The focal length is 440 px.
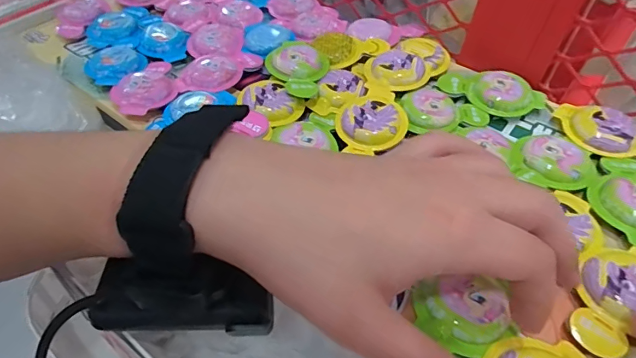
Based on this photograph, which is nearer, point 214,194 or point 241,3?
point 214,194

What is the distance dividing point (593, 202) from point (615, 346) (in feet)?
0.28

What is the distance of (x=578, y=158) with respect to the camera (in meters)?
0.27

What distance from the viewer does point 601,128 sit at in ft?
0.94

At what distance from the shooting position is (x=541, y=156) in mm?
268

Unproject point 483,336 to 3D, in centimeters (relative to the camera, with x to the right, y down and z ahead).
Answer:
(6.8, 6.6, 19.4)

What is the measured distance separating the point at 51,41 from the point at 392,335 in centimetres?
35.5

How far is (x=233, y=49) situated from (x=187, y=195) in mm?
221

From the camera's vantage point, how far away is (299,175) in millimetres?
156

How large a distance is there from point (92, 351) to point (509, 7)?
24.23 inches

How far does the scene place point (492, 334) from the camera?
19.5 centimetres

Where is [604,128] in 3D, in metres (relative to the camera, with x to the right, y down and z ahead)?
(0.174, -0.032, 0.286)

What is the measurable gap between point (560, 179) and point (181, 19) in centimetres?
30.2

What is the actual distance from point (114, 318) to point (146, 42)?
0.783ft

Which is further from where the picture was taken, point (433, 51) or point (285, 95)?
point (433, 51)

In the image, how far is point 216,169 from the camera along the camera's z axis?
0.485 ft

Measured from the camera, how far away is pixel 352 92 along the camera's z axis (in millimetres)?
297

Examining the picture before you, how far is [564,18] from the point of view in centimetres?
28.7

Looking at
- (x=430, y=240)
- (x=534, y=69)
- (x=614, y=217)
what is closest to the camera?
(x=430, y=240)

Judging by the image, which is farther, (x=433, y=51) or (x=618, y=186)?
(x=433, y=51)

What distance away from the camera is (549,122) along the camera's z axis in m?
0.31

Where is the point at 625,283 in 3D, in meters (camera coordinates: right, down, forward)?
(0.136, 0.047, 0.213)

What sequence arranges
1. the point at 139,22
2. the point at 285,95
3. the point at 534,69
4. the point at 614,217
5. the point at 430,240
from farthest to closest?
1. the point at 139,22
2. the point at 534,69
3. the point at 285,95
4. the point at 614,217
5. the point at 430,240
